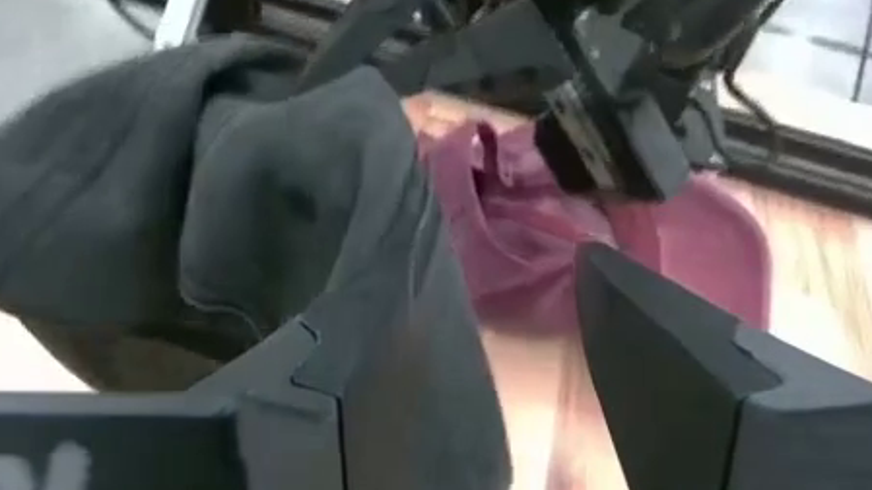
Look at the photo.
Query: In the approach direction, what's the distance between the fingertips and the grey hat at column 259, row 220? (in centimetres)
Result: 3.8
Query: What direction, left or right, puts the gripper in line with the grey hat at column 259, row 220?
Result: left
